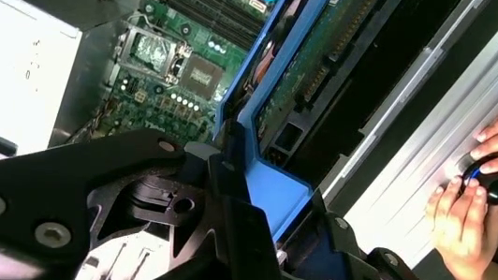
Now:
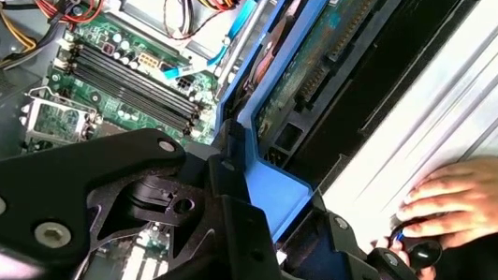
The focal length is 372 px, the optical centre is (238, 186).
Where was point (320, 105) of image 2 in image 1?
moved
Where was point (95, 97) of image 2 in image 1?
[185, 30]
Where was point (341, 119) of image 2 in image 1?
moved
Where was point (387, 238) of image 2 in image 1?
[459, 177]
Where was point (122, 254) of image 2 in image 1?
hidden
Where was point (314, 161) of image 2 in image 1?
moved
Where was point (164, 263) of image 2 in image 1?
hidden
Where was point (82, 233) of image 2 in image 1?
on the gripper
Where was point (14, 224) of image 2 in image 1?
on the gripper
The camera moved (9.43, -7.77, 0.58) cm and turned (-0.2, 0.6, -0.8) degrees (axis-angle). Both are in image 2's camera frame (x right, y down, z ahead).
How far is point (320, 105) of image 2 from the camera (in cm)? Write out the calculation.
In image 1: it moved, so can't triangulate
Depth ≈ 13.0 cm
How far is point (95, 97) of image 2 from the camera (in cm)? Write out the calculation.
In image 1: (185, 30)
Lens distortion: small
Corrected for the turn = (185, 30) rotated by (0.2, -0.6, 0.8) degrees = (183, 27)
Disparity in x = 183 - 95 = 88 px
Pixels from centre = 183 - 238 = -55 px
Depth = (focal length × move right - pixels from centre × move ahead) / disparity = (372 × 9.43 - (-55) × 0.58) / 88 = (3507.96 - (-31.9)) / 88 = 3539.86 / 88 = 40.2 cm
